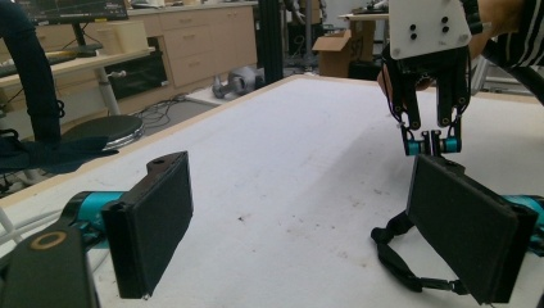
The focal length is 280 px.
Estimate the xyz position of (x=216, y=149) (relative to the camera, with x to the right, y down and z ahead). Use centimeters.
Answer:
(-8.2, -0.6, 41.0)

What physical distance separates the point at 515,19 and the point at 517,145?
166mm

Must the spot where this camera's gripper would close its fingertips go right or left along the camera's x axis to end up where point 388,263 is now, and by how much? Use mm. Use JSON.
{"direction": "right", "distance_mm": 79}

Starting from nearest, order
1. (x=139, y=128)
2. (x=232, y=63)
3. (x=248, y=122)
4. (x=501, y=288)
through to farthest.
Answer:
(x=501, y=288), (x=248, y=122), (x=139, y=128), (x=232, y=63)

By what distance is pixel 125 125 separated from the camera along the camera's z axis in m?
1.150

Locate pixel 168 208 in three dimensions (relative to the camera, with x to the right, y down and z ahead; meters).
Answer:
(-0.029, 0.016, 0.079)

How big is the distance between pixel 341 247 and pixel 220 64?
3269 millimetres

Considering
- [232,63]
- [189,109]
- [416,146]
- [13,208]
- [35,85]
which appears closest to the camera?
[35,85]

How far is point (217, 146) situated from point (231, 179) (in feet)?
0.304

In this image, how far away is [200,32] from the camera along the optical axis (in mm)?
2949

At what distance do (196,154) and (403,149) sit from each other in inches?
11.21

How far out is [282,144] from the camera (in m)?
0.408

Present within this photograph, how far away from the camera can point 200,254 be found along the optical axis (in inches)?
9.40

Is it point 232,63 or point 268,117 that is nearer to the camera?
point 268,117

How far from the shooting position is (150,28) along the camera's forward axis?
253.6 centimetres

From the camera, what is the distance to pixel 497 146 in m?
0.362

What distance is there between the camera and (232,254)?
0.236 m

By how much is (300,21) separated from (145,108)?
2.198m

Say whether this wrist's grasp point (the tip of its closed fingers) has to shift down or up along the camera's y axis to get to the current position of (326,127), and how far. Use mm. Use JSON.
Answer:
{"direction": "up", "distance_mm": 49}

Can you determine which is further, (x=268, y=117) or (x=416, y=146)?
(x=268, y=117)

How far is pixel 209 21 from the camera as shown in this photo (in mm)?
3001

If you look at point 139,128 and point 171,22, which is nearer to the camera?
point 139,128

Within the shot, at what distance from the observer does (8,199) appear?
1.188ft

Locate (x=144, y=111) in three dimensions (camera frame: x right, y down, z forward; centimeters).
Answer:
(-119.6, -40.0, 259.7)

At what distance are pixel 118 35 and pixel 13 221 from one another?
4.589ft

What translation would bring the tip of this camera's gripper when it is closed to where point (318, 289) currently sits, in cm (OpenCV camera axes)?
(2.4, 9.1, 8.8)

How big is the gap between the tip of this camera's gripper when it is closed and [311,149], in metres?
0.279
